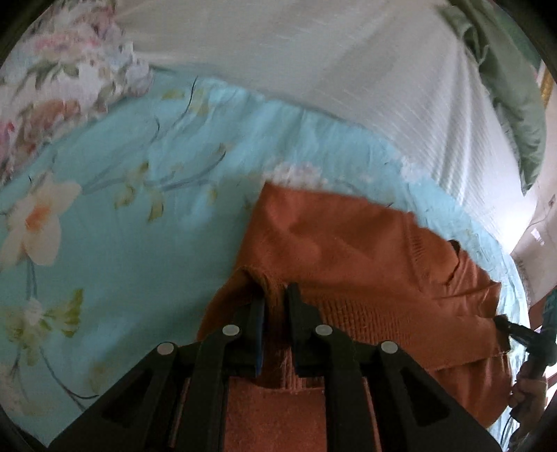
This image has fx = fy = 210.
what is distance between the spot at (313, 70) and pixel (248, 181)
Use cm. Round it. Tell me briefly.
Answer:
It comes to 24 centimetres.
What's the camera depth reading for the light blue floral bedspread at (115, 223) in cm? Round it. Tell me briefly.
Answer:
It's 11 centimetres away.
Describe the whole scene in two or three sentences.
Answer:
A rust-brown garment lies partly folded on a light blue fabric with a floral print. A dark gripper reaches in from the bottom of the view and meets the garment, and another dark gripper is partly visible at the right edge.
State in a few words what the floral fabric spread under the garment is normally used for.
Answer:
Covering a bed
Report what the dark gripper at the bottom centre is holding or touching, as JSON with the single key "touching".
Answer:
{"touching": "rust-brown garment"}
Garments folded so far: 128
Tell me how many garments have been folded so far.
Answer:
So far, 128 garments have been folded.
